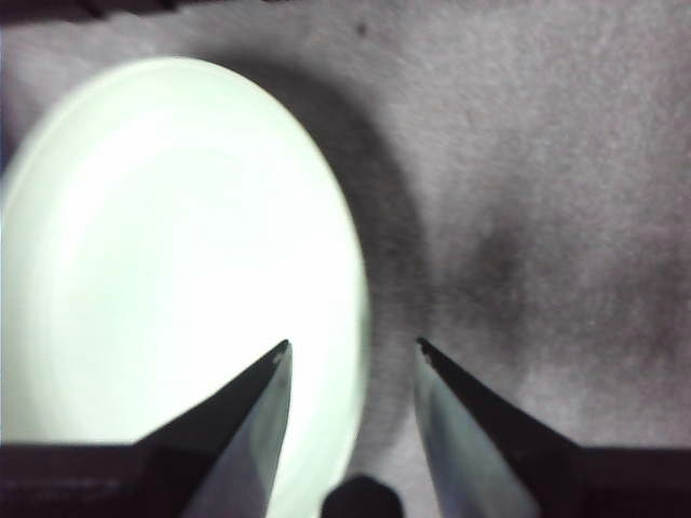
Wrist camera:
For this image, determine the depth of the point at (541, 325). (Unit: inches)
The point at (541, 325) sits about 5.7 inches away.
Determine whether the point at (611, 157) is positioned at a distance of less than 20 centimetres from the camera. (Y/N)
Y.
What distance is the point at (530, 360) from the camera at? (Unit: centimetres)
The point at (530, 360) sits about 14.5 centimetres away.
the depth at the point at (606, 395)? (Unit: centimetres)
Its depth is about 13.6 centimetres.
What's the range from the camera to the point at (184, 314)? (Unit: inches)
7.8 inches, roughly.
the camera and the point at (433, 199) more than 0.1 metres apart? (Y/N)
Y.
